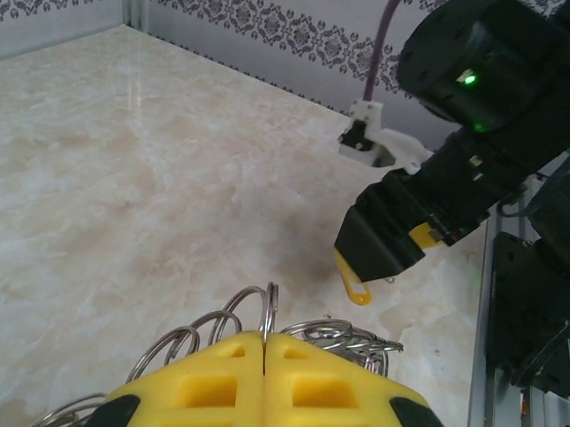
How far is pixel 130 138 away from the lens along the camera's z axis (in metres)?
0.492

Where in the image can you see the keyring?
(266,311)

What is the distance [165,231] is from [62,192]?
11.7cm

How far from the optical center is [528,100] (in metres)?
0.232

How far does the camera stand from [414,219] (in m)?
0.288

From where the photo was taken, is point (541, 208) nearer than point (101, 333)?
No

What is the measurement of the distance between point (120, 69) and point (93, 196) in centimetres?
30.7

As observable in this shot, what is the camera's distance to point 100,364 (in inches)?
11.25

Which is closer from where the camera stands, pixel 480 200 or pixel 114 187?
pixel 480 200

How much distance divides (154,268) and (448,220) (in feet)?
0.807

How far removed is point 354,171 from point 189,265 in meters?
0.275

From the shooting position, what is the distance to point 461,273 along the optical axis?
0.448 meters

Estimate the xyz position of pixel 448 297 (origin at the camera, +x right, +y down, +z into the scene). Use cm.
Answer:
(16.4, 8.4, 41.7)

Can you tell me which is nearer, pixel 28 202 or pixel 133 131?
pixel 28 202

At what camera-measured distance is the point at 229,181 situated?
1.553 ft

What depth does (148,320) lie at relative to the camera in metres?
0.320

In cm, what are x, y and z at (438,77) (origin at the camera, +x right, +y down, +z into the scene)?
(8.4, -7.5, 22.5)

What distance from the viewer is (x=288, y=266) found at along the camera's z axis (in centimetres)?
39.8
